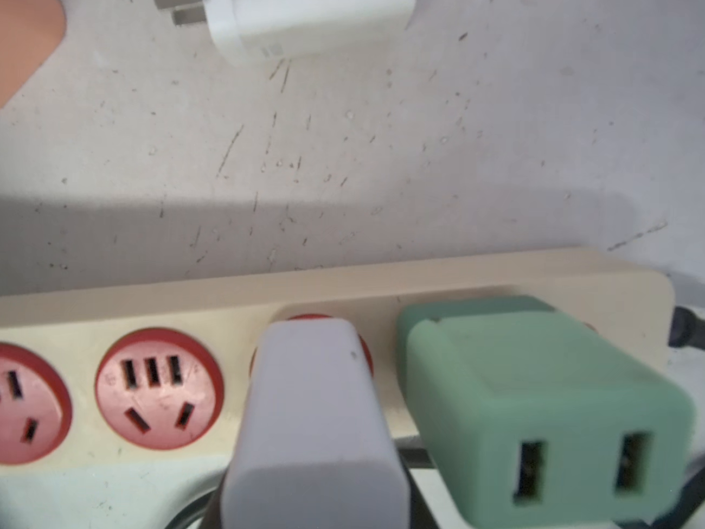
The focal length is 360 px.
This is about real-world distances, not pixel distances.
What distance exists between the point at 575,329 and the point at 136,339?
0.12 m

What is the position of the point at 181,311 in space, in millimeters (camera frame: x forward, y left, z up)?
(104, 51, -13)

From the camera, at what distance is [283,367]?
0.08 metres

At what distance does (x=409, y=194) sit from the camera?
0.14 m

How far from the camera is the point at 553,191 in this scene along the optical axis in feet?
0.46

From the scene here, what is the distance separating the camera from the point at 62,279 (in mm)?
134

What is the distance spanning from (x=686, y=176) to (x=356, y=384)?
0.14 metres

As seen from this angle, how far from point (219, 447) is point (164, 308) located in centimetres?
4.6

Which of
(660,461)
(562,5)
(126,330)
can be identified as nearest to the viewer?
(660,461)

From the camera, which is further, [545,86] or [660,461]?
[545,86]

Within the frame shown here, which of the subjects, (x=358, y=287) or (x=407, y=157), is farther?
(x=407, y=157)

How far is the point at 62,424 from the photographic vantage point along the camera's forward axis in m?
0.10

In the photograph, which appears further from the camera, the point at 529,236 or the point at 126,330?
the point at 529,236

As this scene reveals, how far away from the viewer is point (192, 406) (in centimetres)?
10.6

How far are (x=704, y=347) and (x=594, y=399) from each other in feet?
0.33

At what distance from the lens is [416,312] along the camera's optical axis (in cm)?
10.6

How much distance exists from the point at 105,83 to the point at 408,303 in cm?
12.6

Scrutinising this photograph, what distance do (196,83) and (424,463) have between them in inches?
6.20

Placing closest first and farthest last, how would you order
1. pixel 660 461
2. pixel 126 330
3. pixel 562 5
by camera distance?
pixel 660 461 < pixel 126 330 < pixel 562 5

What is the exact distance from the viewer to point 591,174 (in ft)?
0.46

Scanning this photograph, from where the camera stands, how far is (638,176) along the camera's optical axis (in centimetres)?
14.3

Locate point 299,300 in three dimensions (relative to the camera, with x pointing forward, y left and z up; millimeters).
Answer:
(108, 16, -10)

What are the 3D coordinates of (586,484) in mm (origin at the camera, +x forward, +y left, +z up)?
(76, -45, -40)
